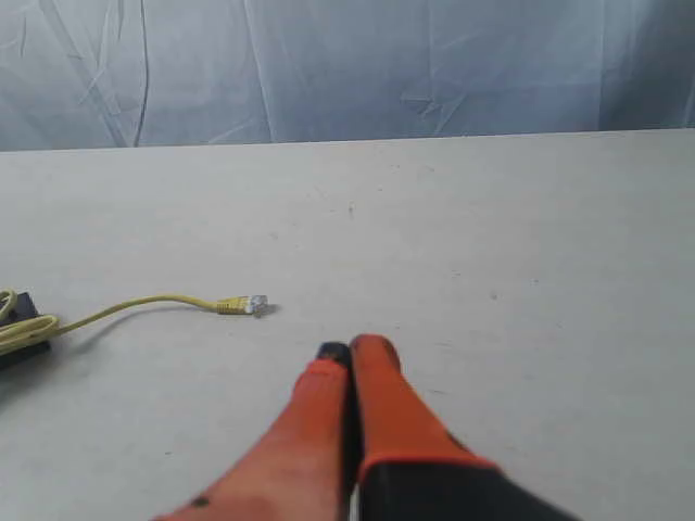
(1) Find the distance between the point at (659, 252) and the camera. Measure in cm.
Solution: 43.9 centimeters
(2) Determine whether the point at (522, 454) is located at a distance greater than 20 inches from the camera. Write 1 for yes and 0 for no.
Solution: 0
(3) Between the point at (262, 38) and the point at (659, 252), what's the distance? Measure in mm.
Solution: 561 millimeters
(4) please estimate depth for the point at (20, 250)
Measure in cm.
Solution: 52.3 centimeters
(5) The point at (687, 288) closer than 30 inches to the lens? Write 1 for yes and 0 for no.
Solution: 1
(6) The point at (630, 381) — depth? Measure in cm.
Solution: 33.4 centimeters
